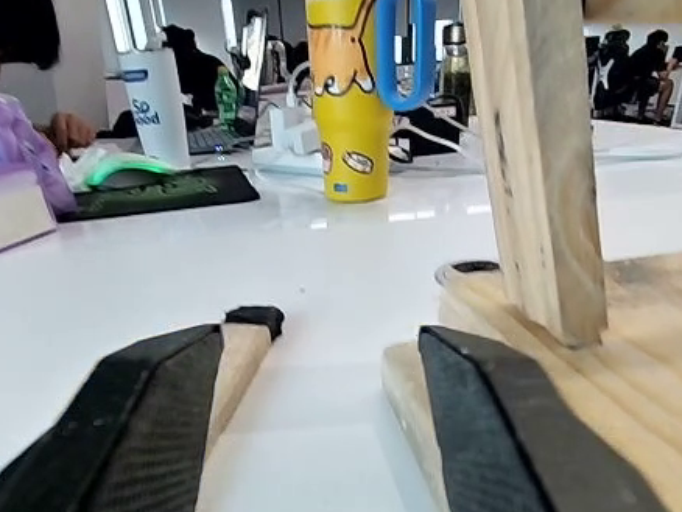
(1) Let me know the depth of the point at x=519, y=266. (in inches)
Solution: 7 inches
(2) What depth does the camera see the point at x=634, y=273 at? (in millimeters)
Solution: 214 millimeters
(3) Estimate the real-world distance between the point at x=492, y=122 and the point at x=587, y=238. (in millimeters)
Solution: 49 millimeters
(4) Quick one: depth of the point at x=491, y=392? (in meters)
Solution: 0.07 meters
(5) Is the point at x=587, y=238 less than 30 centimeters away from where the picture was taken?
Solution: Yes
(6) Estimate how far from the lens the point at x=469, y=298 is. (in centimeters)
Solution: 18 centimeters
